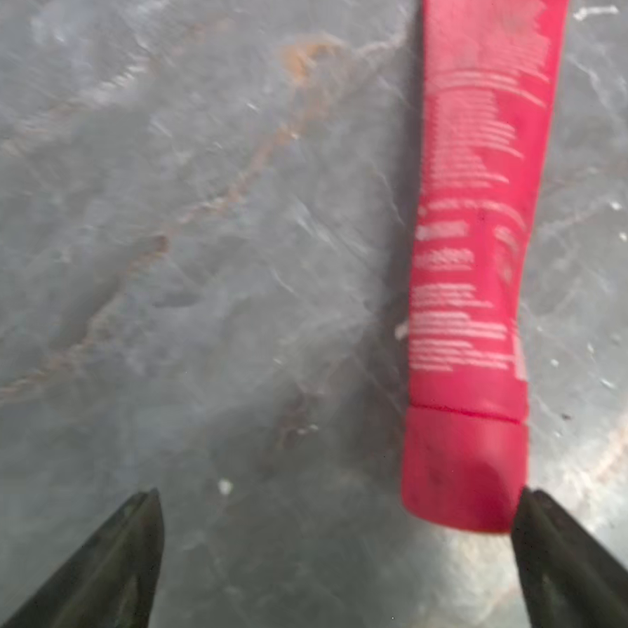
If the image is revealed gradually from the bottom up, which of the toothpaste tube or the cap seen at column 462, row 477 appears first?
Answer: the cap
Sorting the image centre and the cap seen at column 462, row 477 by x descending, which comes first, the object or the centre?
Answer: the object
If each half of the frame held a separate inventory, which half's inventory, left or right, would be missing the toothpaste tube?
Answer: left
